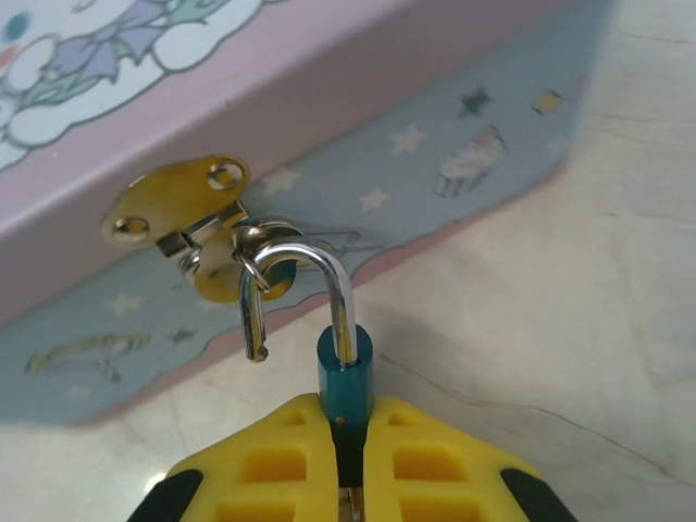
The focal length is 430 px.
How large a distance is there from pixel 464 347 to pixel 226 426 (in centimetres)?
6.6

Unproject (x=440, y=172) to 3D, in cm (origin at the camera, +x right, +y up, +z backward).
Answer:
(2.1, 1.9, -9.1)

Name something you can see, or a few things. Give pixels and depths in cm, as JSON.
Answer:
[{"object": "brass hasp", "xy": [181, 212], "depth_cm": 6.6}, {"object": "key", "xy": [350, 501], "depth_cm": 8.3}, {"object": "teal padlock", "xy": [345, 364], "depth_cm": 7.8}]

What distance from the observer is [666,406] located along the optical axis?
0.292 ft

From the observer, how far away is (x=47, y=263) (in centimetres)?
6.4

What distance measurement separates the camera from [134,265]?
7.5 centimetres

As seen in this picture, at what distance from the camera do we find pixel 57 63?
0.066m

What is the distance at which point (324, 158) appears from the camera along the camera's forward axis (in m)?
0.072

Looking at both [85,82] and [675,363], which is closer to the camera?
[85,82]

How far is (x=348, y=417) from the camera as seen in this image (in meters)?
0.079

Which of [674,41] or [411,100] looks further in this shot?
[674,41]

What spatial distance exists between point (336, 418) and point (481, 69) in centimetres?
6.6

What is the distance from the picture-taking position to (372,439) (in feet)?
0.237

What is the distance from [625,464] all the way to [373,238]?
7.1 centimetres

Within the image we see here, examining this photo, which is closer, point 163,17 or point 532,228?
point 163,17

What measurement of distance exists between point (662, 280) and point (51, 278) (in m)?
0.124

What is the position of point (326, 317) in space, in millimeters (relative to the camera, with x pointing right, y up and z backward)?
(-4, -15, -118)

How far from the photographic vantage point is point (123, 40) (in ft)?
0.208
